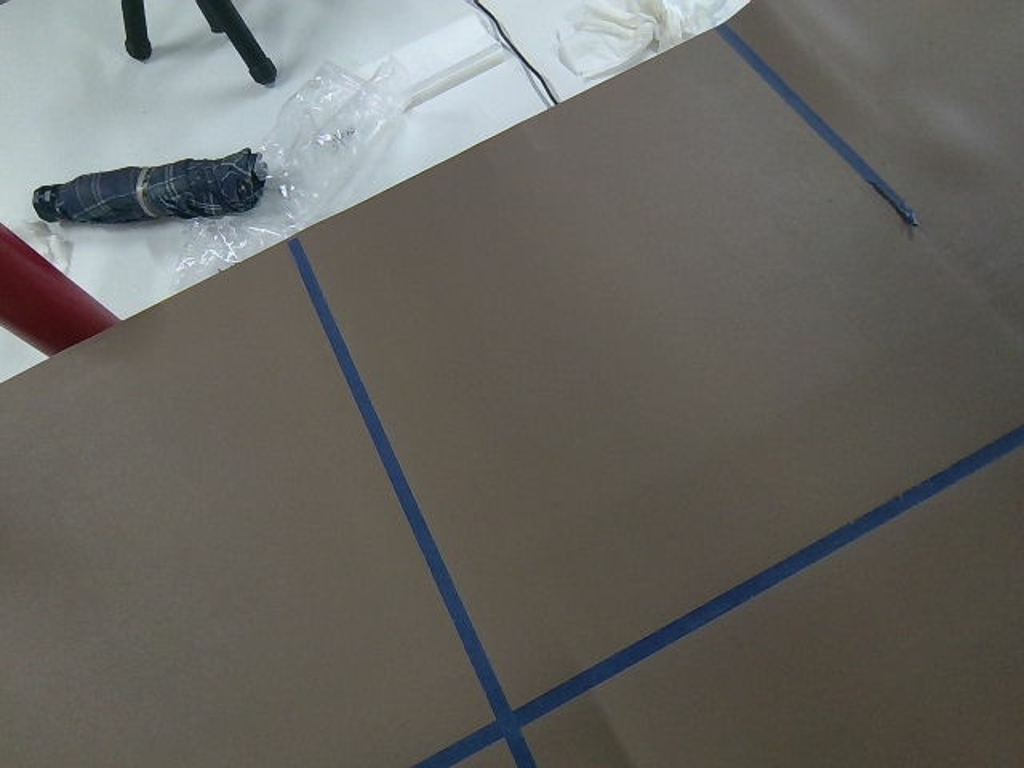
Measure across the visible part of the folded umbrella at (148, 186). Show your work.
Actual span: about 5.1 cm
Edge pixels: (146, 167), (154, 219)
Span in the image = sqrt((154 - 146)^2 + (219 - 167)^2) = 53 px
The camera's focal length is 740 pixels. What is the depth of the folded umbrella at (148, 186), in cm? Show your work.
Distance = focal length * actual span / span in the image = 740 * 5.1 / 53 = 71.2 cm
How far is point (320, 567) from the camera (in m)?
0.479
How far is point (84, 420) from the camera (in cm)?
55.4
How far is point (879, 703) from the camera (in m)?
0.401
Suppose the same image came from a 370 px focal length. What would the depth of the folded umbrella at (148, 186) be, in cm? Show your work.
Distance = focal length * actual span / span in the image = 370 * 5.1 / 53 = 35.6 cm
